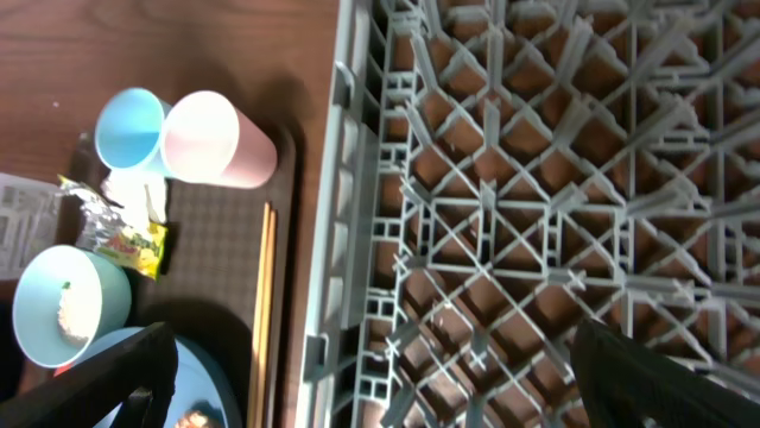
Quick one: lateral offset from the jaws to the cup @ (217,149)?
Left 149 millimeters.
How far past the fingertips, in the pointing direction, is the cup @ (217,149)?
277 millimeters.
Where's the brown tray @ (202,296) relative to the claw, left or right?
Left.
What is the projected distance from the fingertips to the brown tray along the approach direction?
249 millimeters.
